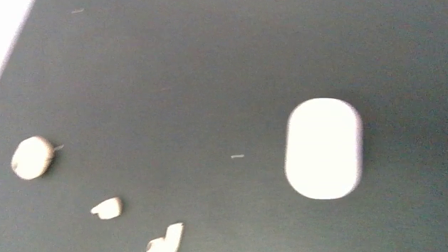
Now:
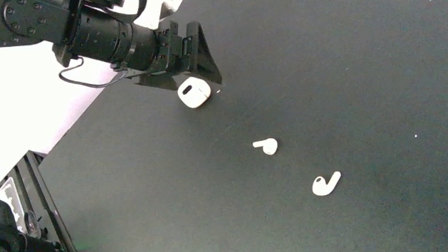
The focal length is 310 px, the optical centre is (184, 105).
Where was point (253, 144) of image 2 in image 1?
[93, 210]
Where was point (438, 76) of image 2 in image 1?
[242, 77]
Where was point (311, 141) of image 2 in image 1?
[147, 190]
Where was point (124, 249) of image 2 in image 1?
out of view
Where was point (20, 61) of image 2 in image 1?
out of view
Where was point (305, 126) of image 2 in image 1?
[139, 172]
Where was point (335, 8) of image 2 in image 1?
[145, 18]
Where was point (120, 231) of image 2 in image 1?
out of view
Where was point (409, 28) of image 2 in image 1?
[209, 24]
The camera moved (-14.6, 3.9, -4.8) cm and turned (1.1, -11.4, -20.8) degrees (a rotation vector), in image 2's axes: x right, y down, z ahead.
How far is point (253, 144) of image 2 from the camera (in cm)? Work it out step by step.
Match in image 1: (93, 210)
Lens distortion: small
With the camera's turn undone = (93, 210) rotated by (-1.1, 11.4, 20.8) degrees = (125, 185)
Parallax in x = 125 − 253 = -128 px
Pixels from centre = 125 − 184 = -59 px
Depth = (focal length × move right − pixels from centre × move ahead) / parallax = (310 × (-14.6) − (-59) × (-4.8)) / (-128) = (-4526 − 283.2) / (-128) = -4809.2 / (-128) = 37.6 cm
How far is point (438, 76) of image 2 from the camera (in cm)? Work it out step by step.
Match in image 1: (242, 77)
Lens distortion: small
With the camera's turn undone = (242, 77) rotated by (-1.1, 11.4, 20.8) degrees = (313, 117)
Parallax in x = 313 − 438 = -125 px
Pixels from centre = 313 − 184 = 129 px
Depth = (focal length × move right − pixels from centre × move ahead) / parallax = (310 × (-14.6) − 129 × (-4.8)) / (-125) = (-4526 − (-619.2)) / (-125) = -3906.8 / (-125) = 31.3 cm
